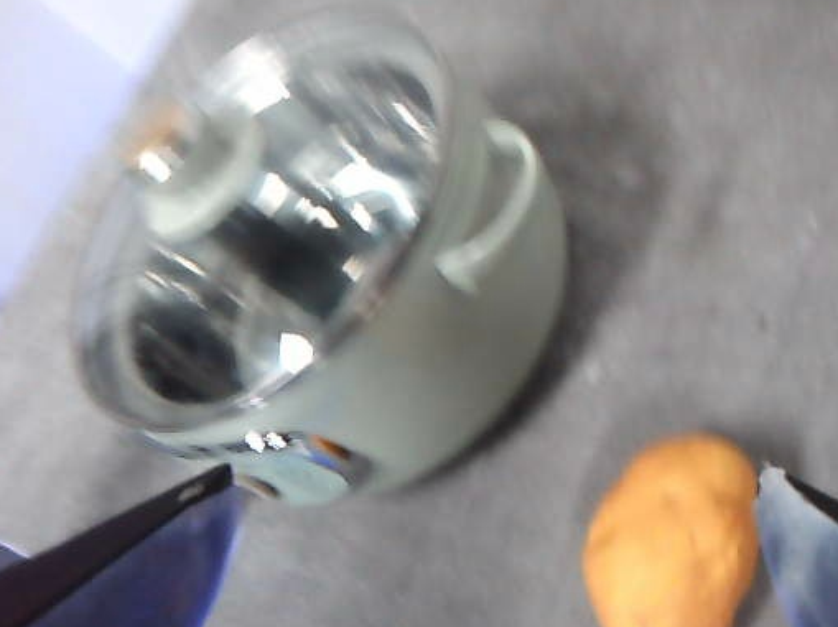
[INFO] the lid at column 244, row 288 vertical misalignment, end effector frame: Down by 2.7 inches.
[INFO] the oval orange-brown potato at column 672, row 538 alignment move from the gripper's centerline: Right by 2.6 inches; down by 4.0 inches.
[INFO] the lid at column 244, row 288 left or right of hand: Left.
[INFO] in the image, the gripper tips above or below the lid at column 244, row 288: Below.
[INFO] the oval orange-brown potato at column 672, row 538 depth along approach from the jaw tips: 4.7 inches.
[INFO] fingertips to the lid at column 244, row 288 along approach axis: 13.3 inches.
